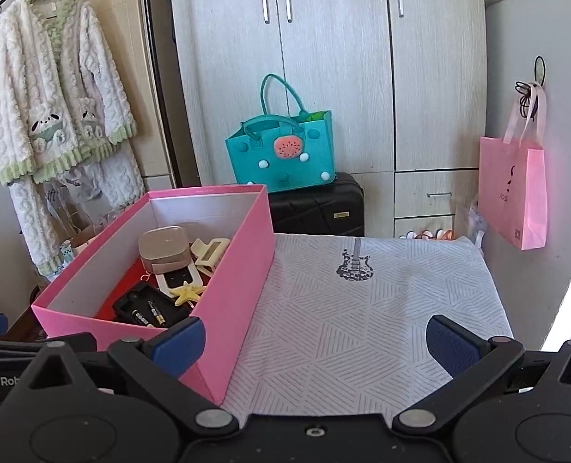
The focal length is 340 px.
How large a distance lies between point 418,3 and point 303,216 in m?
0.811

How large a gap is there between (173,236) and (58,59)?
3.072ft

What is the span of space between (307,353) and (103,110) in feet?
3.844

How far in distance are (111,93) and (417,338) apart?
1.231 m

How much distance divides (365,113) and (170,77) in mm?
805

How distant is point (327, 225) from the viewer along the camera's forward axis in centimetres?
105.1

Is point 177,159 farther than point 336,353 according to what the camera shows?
Yes

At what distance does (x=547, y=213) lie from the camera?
0.681m

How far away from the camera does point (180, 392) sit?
0.212 feet

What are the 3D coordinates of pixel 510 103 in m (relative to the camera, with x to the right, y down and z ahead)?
(0.720, -0.428, 0.887)

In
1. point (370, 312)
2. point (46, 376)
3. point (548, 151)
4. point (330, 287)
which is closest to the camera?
point (46, 376)

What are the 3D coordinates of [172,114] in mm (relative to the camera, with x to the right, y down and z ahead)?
(-476, -485, 1318)

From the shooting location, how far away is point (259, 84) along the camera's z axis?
1071 mm

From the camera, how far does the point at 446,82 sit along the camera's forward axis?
39.57 inches

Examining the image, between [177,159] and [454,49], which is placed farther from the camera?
[177,159]

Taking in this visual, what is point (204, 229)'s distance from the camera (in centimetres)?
53.6

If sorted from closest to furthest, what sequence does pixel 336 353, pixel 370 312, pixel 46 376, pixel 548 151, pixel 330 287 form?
1. pixel 46 376
2. pixel 336 353
3. pixel 370 312
4. pixel 330 287
5. pixel 548 151

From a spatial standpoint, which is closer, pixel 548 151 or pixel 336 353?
pixel 336 353

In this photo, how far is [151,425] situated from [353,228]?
40.71 inches

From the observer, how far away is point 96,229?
1.237m

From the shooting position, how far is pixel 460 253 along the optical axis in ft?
1.538

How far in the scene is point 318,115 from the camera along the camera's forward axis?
1.046 meters

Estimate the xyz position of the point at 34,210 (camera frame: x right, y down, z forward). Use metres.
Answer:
(-0.822, -0.075, 0.899)
